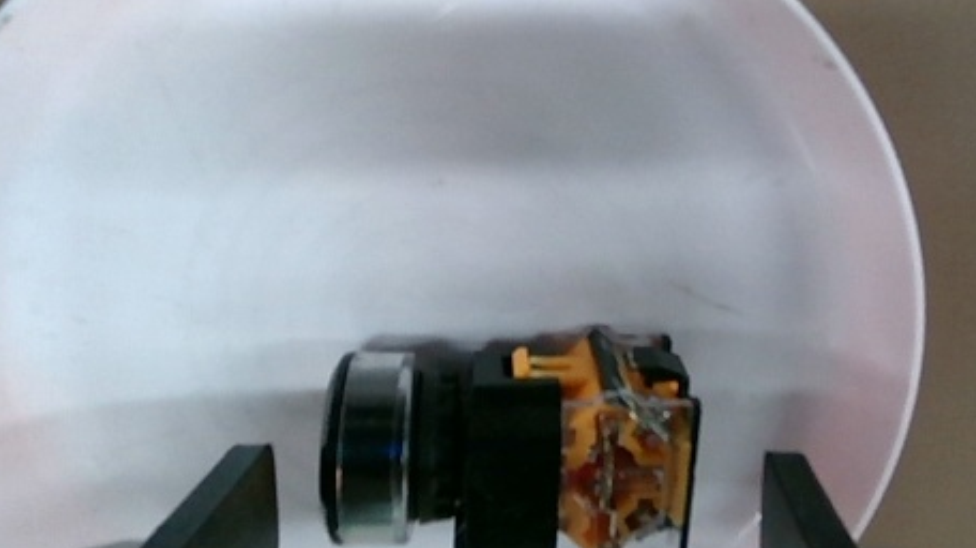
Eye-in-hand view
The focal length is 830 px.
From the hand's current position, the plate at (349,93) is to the left.
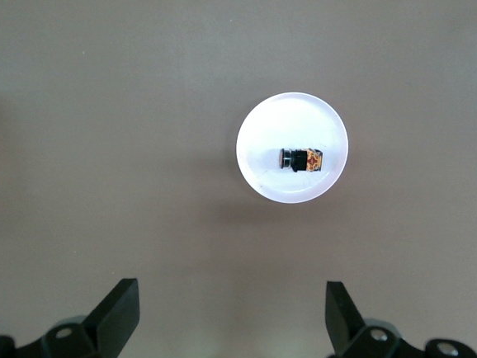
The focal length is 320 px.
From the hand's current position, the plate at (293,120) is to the right.
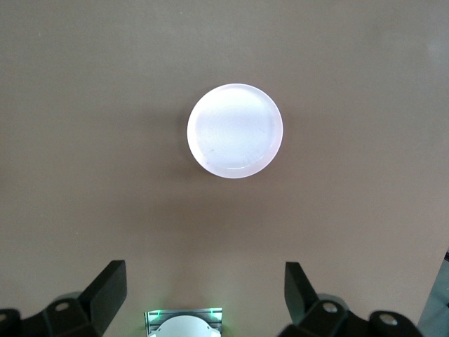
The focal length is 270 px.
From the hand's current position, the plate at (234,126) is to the right.
